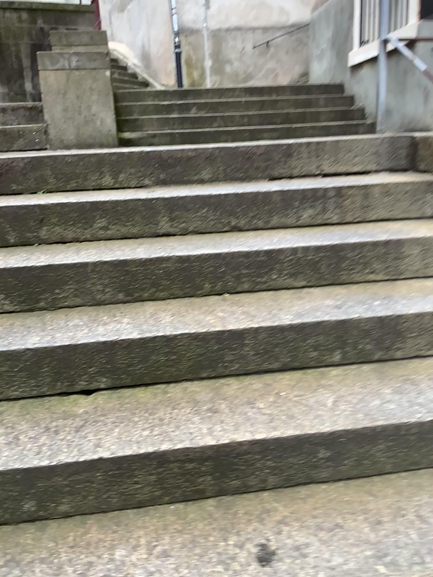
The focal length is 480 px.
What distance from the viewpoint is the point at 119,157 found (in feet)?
7.15

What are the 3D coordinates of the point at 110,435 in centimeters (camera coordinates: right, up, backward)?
(-27, -39, -124)

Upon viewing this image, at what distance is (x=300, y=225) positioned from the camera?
6.54ft

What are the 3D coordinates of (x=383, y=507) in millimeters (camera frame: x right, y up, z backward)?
(409, -548, -1175)

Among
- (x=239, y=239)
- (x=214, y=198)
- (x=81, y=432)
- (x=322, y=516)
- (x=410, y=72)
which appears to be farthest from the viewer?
(x=410, y=72)

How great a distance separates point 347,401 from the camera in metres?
1.33

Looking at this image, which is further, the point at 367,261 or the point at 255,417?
the point at 367,261

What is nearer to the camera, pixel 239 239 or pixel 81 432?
pixel 81 432

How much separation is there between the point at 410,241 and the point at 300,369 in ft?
2.22

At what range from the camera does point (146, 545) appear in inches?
43.3

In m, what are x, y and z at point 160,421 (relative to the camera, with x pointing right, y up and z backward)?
(-0.15, -0.37, -1.30)

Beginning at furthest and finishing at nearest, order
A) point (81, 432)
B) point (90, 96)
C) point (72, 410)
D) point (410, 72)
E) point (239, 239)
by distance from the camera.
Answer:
point (410, 72)
point (90, 96)
point (239, 239)
point (72, 410)
point (81, 432)

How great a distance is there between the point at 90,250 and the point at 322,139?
4.14ft

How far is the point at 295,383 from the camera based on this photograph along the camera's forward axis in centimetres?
145

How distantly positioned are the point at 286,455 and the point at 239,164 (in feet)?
4.69

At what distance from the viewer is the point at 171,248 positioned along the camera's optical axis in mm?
1755

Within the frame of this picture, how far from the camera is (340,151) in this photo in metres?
2.31

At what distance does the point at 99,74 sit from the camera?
346 cm

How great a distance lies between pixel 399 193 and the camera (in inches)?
81.5

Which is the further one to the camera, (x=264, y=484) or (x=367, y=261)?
(x=367, y=261)

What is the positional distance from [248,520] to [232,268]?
85 centimetres

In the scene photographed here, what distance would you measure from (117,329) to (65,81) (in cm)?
259

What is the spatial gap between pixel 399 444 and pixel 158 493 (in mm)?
645
